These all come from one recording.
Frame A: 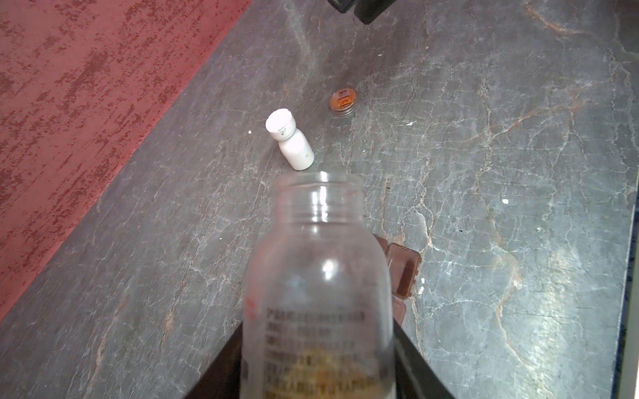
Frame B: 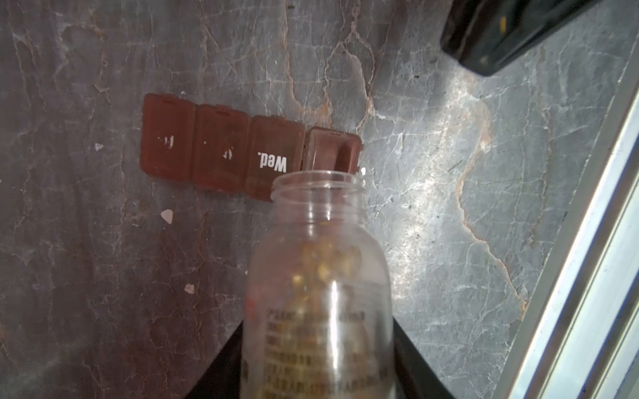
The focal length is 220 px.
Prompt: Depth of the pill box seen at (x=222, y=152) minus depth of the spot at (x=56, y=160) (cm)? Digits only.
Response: -3.3

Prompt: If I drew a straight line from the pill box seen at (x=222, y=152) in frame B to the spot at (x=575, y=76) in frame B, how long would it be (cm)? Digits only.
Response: 18.9

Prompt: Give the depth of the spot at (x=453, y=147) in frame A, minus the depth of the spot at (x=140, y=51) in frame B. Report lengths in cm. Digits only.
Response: 11.0

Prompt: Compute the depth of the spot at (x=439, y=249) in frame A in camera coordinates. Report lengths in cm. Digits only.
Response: 20.7

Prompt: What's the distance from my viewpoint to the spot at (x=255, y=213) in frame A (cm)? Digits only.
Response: 29.9

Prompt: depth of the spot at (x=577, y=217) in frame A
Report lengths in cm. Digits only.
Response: 18.2

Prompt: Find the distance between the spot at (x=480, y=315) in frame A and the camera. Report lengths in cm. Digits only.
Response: 17.8

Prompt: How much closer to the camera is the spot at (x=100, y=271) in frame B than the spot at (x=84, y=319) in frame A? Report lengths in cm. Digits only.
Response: 16.9

